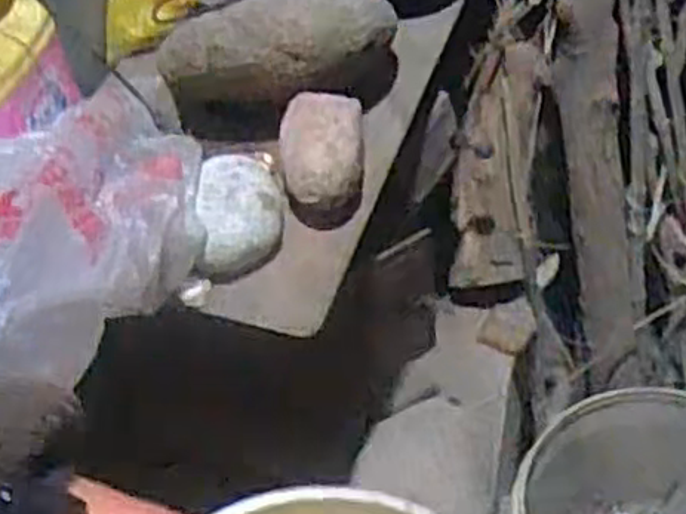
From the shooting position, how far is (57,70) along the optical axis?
0.998 meters

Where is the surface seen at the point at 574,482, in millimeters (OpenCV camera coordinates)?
(274, 265, 1211)

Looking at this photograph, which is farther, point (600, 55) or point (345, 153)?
point (600, 55)

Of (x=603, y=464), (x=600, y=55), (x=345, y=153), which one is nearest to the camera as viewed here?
(x=345, y=153)

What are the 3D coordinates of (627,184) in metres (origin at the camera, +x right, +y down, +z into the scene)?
(0.410, -0.107, 1.431)

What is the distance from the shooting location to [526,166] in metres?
1.417

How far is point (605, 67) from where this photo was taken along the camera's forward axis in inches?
53.04

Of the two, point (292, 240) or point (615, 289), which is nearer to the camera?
point (292, 240)

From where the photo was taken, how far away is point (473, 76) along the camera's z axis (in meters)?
1.335

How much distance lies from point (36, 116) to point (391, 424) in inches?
24.27

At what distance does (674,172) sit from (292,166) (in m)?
0.720

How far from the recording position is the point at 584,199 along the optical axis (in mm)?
1438

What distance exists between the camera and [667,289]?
150.5 centimetres

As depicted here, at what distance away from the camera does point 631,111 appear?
1.378m

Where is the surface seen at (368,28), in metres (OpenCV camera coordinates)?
(0.026, -0.235, 0.992)

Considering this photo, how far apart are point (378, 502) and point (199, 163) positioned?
475 mm

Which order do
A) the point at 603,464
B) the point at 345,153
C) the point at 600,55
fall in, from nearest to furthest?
the point at 345,153, the point at 603,464, the point at 600,55

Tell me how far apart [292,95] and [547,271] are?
1.931 ft

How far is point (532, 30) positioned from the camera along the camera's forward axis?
1325 mm

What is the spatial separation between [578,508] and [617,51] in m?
0.600

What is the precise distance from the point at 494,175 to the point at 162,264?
0.649 meters

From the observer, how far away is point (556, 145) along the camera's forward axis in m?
1.406

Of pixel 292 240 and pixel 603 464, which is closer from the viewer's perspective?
pixel 292 240
